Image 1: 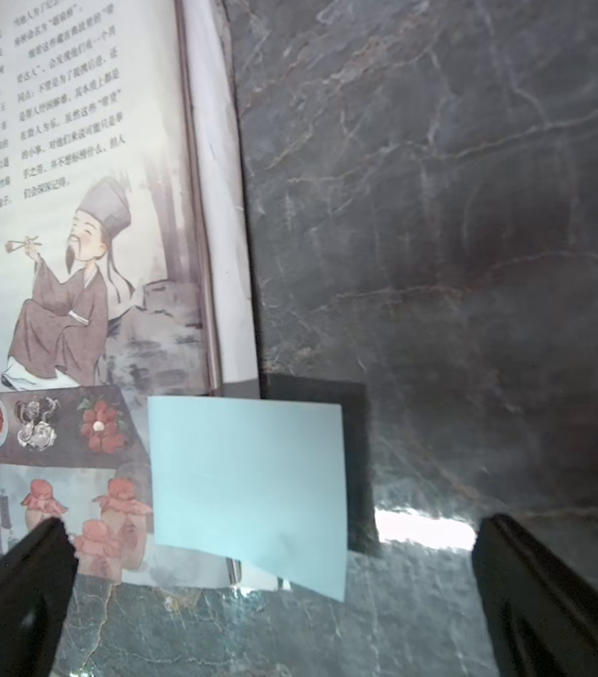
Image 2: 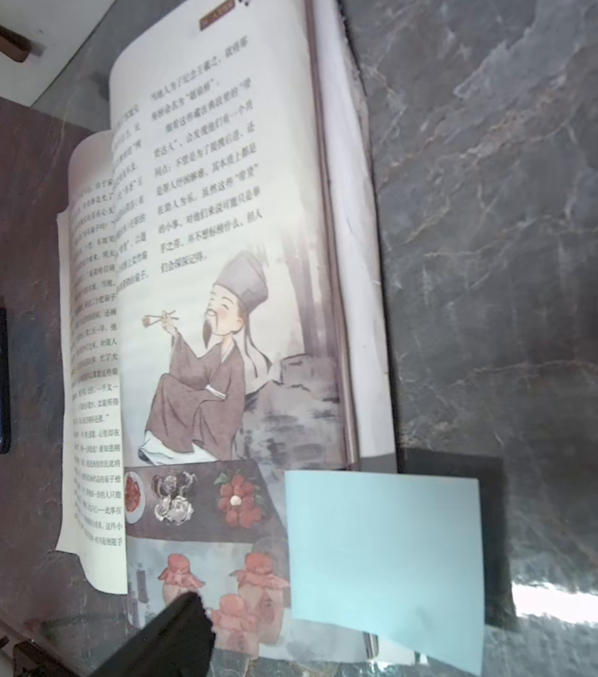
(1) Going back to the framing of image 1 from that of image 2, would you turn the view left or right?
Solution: Right.
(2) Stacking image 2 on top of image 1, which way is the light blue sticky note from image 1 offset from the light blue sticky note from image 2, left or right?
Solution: Left.
